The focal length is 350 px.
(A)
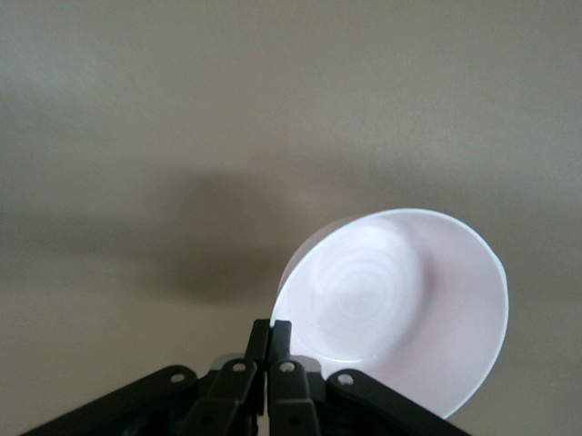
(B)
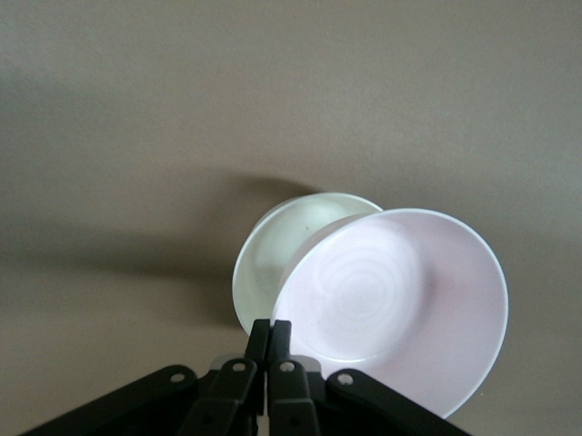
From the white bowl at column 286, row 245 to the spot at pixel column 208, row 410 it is 14.7 centimetres.
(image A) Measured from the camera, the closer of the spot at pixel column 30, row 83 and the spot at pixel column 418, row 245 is the spot at pixel column 418, row 245.
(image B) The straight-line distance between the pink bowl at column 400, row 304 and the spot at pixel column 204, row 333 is 14.2 centimetres.
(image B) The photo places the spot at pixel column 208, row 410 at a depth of 8.9 centimetres.
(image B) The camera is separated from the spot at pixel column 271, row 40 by 21.6 centimetres.
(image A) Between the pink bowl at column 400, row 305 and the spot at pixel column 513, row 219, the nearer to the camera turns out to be the pink bowl at column 400, row 305.
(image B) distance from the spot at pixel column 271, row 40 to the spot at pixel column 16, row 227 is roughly 19.3 centimetres
